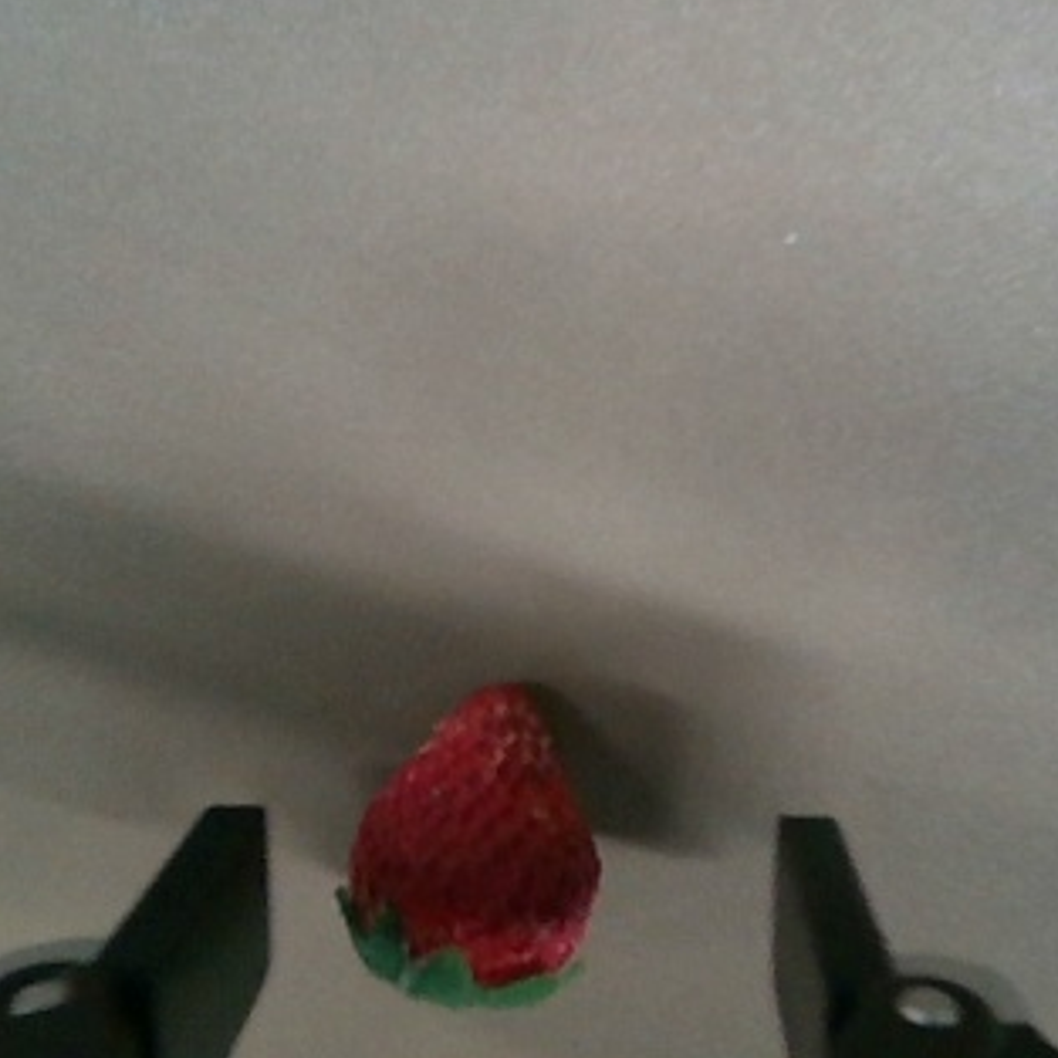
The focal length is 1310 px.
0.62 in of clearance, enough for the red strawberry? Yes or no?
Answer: No
